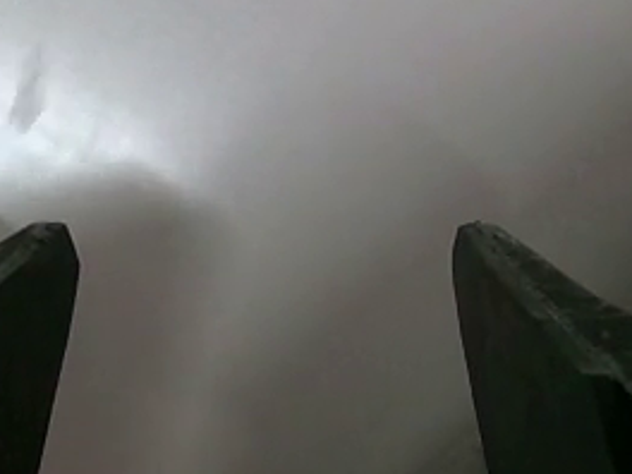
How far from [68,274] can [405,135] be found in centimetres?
9.4

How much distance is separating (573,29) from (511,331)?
6.29 inches

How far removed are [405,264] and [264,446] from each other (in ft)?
0.17

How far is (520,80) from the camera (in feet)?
0.78

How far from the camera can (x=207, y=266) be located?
18.3 cm

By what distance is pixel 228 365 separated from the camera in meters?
0.19

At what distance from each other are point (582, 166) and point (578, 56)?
0.100 ft

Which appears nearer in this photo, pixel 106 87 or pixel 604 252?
pixel 106 87

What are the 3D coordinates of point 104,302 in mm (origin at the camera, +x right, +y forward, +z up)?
(-38, 170, -12)

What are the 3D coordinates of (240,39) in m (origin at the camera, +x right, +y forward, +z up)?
(-0.015, 0.181, 0.039)

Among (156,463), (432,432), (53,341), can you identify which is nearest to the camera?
(53,341)

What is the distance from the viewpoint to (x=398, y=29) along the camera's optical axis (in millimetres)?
208

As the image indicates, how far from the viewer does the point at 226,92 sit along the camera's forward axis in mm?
180

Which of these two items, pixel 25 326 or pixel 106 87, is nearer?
pixel 25 326

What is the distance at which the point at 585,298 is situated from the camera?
0.11m

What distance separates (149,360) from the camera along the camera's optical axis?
17.8 centimetres

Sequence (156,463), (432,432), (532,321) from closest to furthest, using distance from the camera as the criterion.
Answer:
(532,321)
(156,463)
(432,432)

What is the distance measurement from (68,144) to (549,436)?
0.10 meters

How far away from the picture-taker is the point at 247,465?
0.20 m

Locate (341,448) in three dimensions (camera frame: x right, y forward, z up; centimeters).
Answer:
(0.5, 21.3, -4.6)

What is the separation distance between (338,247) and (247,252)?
25 mm

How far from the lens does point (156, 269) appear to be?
176 millimetres
